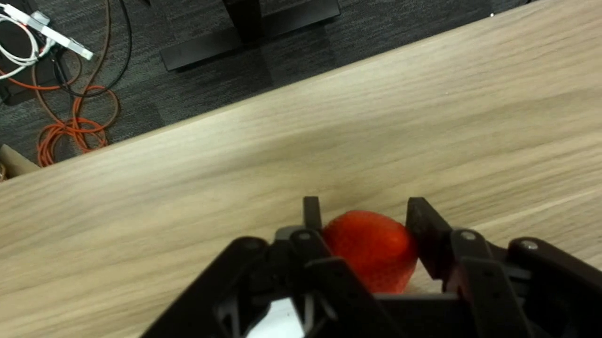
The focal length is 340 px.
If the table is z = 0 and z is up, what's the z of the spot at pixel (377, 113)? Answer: 0.0cm
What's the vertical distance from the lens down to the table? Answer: 21.1cm
